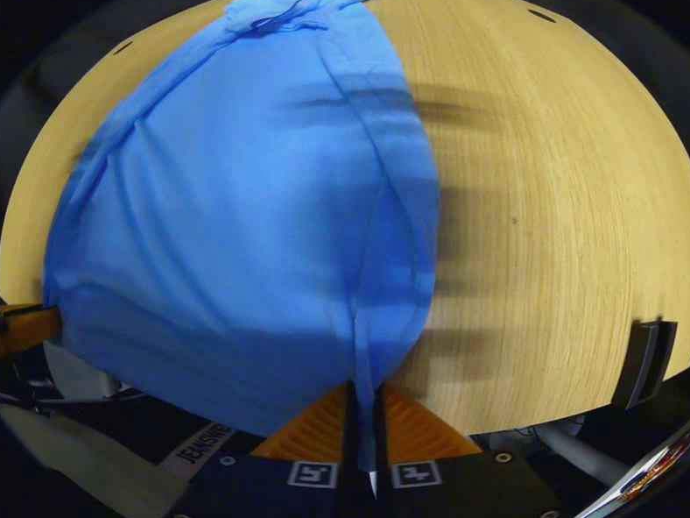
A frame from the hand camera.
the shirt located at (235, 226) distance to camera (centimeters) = 14.6
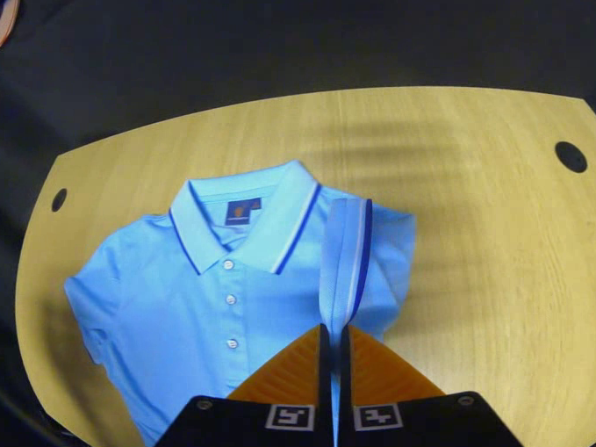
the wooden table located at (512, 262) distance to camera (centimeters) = 20.9
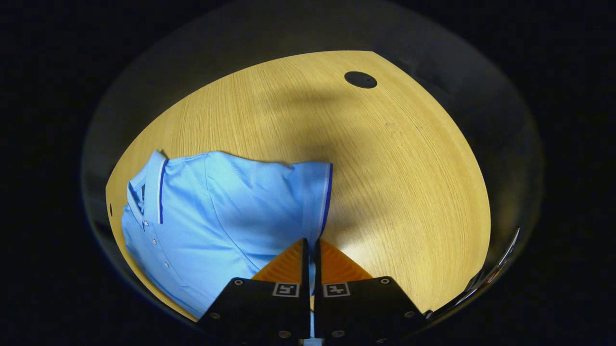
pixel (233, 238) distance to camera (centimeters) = 13.6
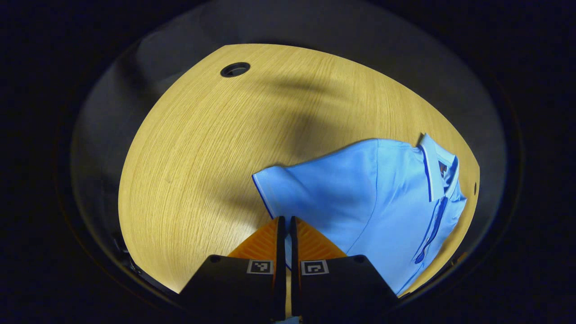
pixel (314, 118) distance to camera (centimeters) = 17.2
